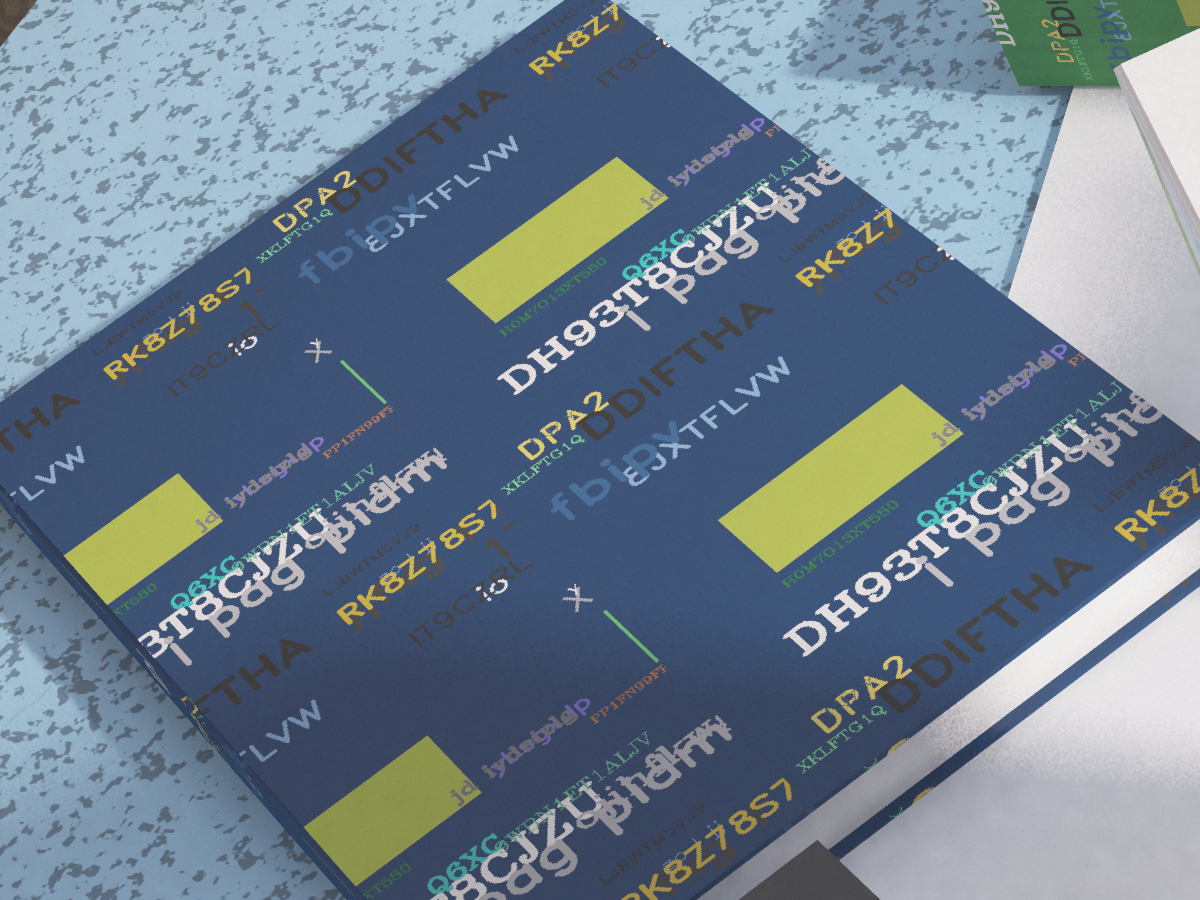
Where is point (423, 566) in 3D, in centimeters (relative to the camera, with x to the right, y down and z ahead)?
(-2.8, 1.8, 76.6)

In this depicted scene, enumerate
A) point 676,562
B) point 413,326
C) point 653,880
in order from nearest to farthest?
point 653,880, point 676,562, point 413,326

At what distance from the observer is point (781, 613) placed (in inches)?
28.61

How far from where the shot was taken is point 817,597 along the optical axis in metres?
0.726

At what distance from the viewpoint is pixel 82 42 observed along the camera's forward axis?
0.939m

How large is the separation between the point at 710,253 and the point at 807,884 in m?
0.183

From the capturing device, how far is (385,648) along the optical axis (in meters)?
0.756

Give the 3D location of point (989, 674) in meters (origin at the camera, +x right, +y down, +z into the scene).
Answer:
(0.056, 0.032, 0.701)

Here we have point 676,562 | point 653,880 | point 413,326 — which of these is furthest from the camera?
point 413,326

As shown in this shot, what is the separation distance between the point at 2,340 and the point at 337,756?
166 mm

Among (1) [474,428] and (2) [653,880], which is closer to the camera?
(2) [653,880]

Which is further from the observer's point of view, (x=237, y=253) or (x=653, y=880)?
(x=237, y=253)

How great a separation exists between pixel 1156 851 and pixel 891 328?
0.383ft

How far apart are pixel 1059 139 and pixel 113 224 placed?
188 mm

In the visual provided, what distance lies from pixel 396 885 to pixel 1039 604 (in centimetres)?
10.3

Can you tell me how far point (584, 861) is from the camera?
705 millimetres

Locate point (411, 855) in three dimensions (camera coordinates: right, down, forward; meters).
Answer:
(-0.028, 0.060, 0.720)

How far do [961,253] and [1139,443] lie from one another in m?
0.079

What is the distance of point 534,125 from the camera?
839 mm

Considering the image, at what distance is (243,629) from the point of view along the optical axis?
77.2 centimetres

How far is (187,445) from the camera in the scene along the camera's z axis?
81.2 centimetres

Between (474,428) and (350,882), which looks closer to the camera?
(350,882)

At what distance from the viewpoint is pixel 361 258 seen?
831 mm
